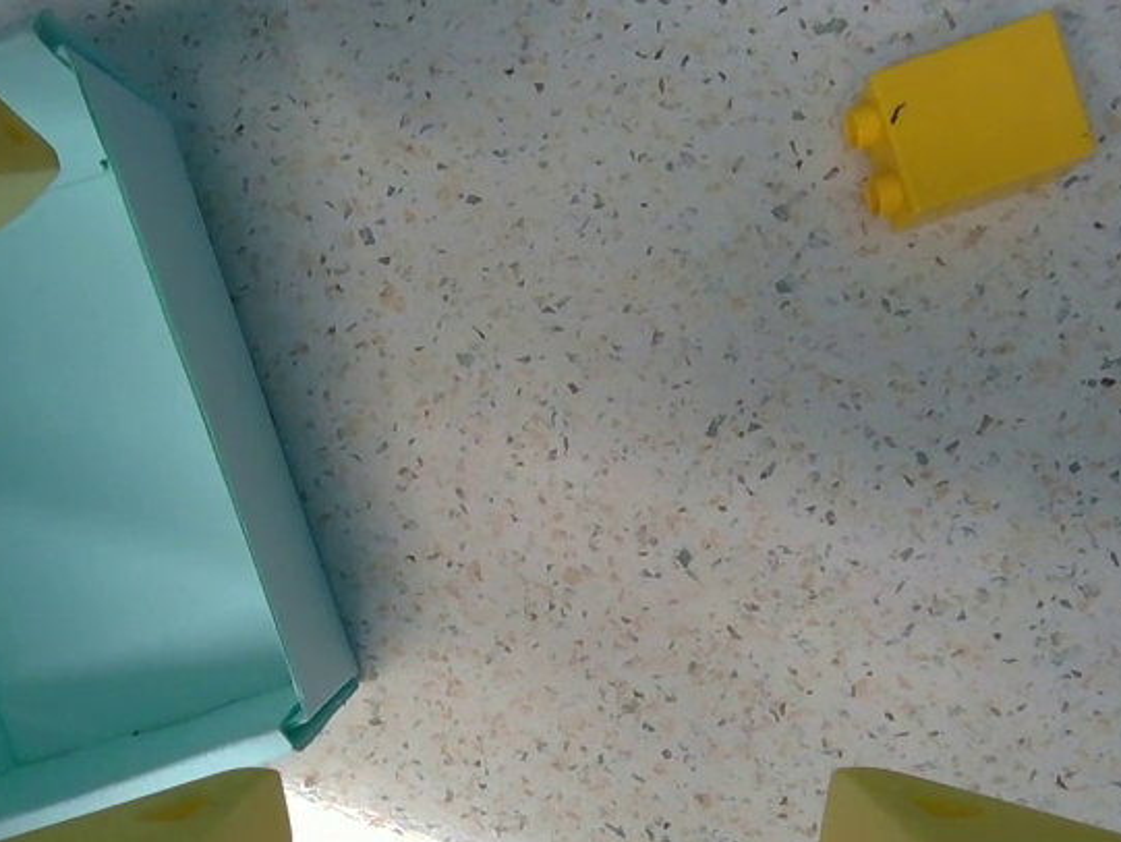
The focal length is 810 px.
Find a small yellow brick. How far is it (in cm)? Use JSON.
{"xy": [972, 117], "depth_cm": 16.9}
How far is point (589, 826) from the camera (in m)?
0.198
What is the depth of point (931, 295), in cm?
18.6
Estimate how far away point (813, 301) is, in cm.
18.9
